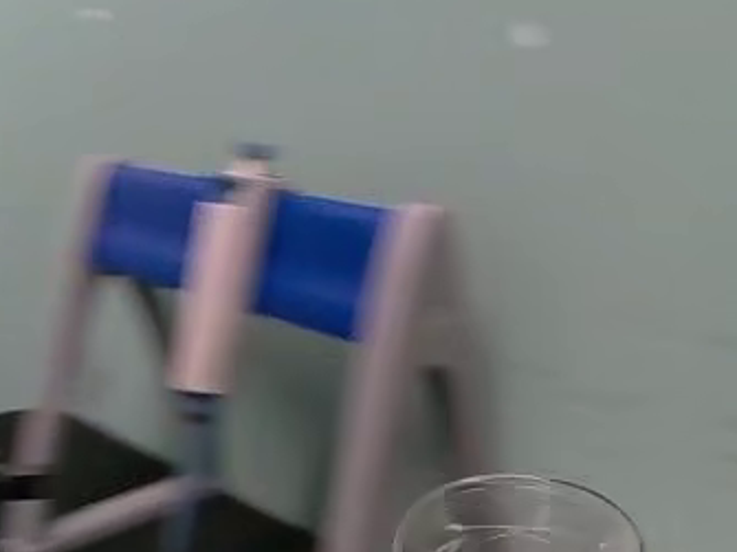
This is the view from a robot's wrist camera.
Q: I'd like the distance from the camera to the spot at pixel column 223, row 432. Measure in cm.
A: 71.3
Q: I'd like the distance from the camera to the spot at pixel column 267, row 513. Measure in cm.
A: 67.9
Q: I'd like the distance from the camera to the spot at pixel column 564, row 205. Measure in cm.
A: 46.1
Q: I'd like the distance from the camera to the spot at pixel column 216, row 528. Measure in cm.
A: 65.4
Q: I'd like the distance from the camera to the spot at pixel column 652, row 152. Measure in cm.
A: 42.1
